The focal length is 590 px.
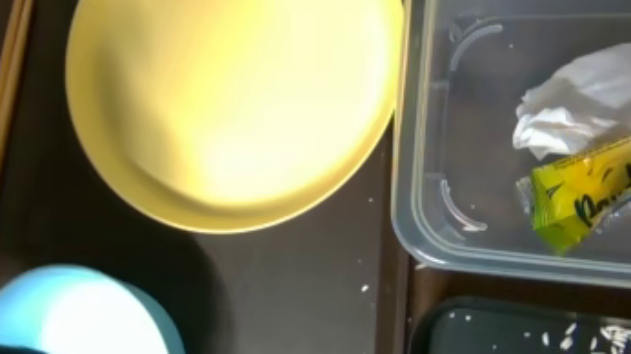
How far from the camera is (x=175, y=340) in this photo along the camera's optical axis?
0.306m

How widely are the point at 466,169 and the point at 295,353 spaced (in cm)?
12.8

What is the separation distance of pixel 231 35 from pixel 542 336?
0.223 meters

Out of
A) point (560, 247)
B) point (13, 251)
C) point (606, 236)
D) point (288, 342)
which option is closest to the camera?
point (560, 247)

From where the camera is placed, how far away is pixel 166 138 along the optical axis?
0.330 metres

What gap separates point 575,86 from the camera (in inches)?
10.76

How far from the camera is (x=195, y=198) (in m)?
0.323

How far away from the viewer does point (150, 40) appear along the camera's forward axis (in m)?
0.338

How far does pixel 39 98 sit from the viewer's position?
349 mm

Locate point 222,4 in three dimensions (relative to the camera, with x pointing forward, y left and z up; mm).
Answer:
(332, 52, 95)

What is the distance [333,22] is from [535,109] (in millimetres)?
112

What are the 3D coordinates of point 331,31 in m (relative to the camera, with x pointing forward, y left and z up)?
(0.319, -0.008, 0.076)

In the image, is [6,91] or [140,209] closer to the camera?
[140,209]

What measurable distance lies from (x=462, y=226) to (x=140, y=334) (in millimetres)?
184

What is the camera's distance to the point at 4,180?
0.348m

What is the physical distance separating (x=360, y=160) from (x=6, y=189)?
218mm

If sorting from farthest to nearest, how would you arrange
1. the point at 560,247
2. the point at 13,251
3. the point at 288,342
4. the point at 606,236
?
the point at 13,251 → the point at 288,342 → the point at 606,236 → the point at 560,247

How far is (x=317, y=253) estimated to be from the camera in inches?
12.16

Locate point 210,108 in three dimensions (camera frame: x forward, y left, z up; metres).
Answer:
(0.328, 0.059, 0.038)

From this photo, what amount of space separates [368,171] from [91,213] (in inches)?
6.35

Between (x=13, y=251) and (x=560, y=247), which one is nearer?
(x=560, y=247)

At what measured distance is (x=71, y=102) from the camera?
325mm
